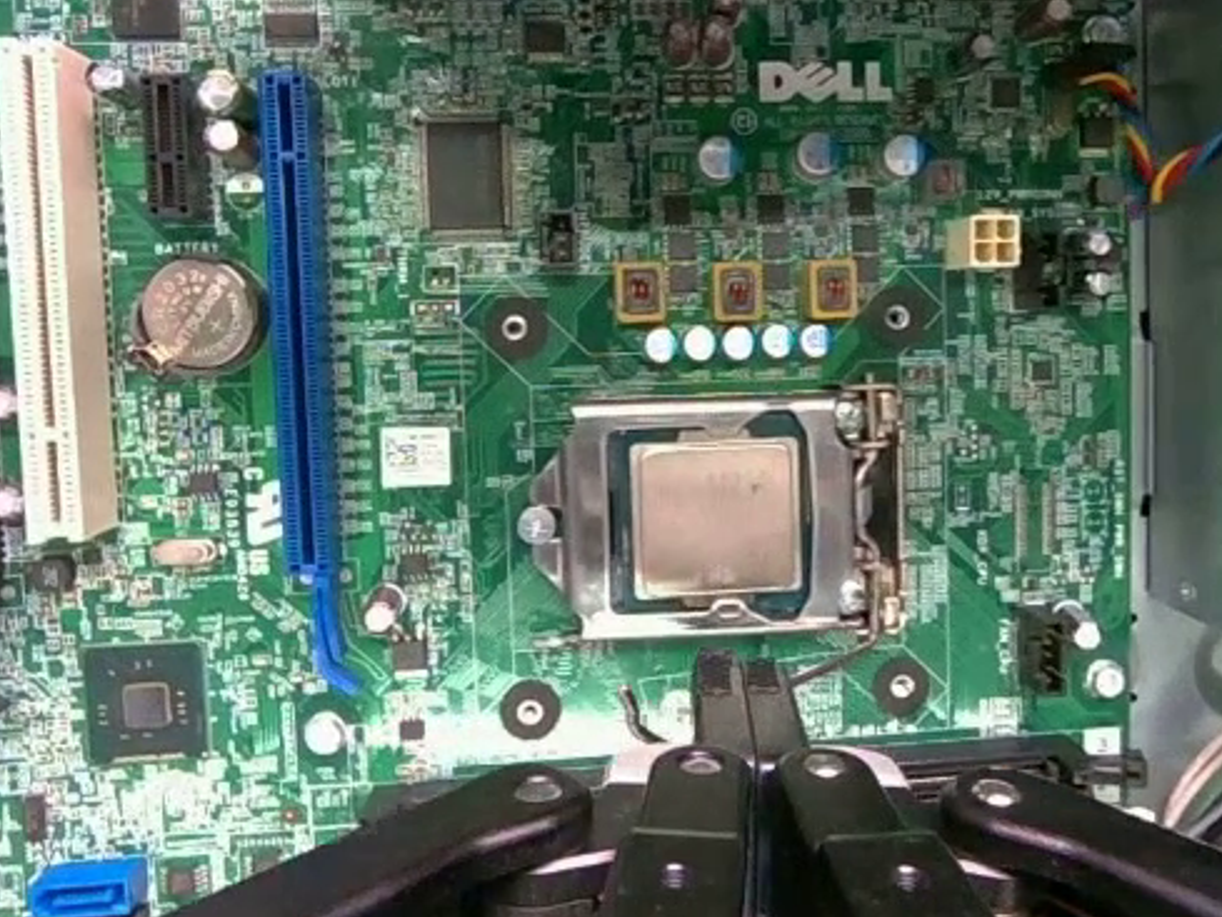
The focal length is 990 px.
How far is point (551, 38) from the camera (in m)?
0.190
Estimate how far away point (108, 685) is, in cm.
18.8
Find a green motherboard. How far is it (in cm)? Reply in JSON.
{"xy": [788, 138], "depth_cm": 19.6}
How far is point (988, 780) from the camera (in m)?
0.109
